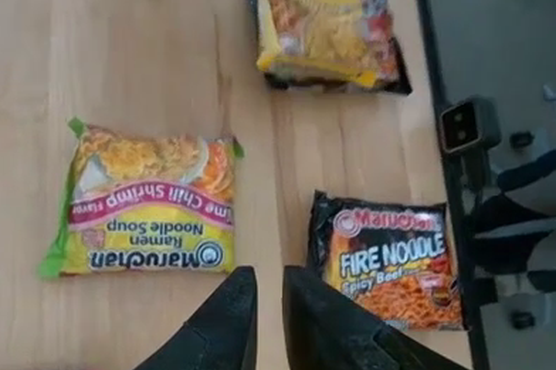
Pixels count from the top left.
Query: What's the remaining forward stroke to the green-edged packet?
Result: 210mm.
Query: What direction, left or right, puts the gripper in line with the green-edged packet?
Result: Left.
